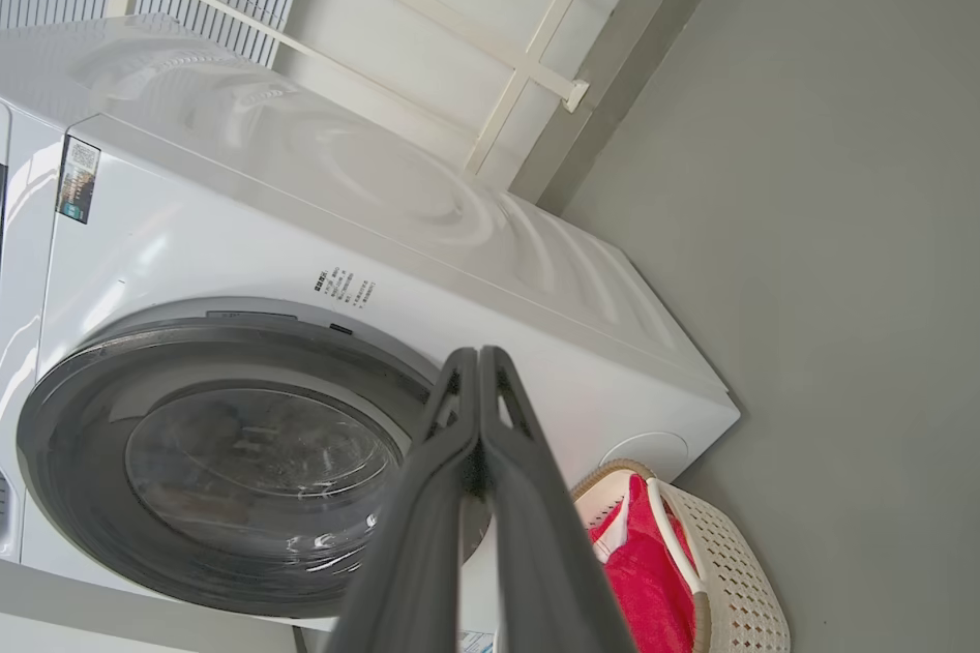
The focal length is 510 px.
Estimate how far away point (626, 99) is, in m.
1.235
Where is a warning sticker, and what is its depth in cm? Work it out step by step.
Location: (79, 152)
Edges: (70, 217), (84, 142)
Apparent size = sqrt((84 - 70)^2 + (217 - 142)^2) = 76 px
Actual size: about 6.3 cm
Depth = focal length * actual size / apparent size = 510 * 6.3 / 76 = 42.3 cm
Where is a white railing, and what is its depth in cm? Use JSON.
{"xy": [548, 80], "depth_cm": 126.4}
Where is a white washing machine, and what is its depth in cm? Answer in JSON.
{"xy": [208, 271], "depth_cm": 44.3}
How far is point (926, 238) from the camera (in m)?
0.518
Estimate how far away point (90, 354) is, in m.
0.432
